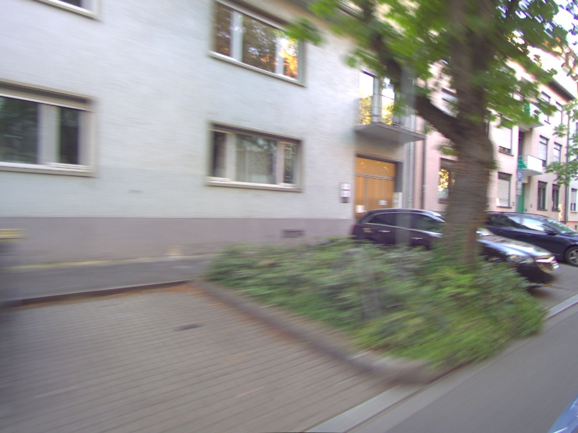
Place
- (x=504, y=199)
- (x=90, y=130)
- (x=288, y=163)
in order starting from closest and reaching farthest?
(x=90, y=130) < (x=288, y=163) < (x=504, y=199)

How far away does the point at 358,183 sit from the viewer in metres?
12.8

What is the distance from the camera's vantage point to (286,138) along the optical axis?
10.6m

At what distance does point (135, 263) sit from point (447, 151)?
20.3ft

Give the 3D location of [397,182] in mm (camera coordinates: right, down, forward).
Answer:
(4362, -1308, 14261)

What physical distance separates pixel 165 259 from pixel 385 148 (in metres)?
8.94

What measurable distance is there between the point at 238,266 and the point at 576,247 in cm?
1068

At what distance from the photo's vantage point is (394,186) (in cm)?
1426

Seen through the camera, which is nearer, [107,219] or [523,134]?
[107,219]

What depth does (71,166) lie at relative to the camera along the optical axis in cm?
743

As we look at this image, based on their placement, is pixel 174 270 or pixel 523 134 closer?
pixel 174 270

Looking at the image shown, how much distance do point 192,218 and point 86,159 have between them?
248cm

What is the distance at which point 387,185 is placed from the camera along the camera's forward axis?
1487 cm

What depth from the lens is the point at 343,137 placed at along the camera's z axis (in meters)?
11.9

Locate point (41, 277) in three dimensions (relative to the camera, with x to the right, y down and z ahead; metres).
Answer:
(-3.96, 0.94, 5.94)

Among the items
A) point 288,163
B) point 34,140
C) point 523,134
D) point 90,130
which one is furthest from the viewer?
point 523,134

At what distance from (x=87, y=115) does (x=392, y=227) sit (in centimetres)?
703

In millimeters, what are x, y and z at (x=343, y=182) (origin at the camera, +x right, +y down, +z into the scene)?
(1819, -1099, 11915)

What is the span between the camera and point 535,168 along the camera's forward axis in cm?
2092

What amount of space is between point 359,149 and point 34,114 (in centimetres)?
1035

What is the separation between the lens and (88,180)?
7.43 m

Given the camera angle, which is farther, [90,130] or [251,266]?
[90,130]

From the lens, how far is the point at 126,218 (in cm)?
785
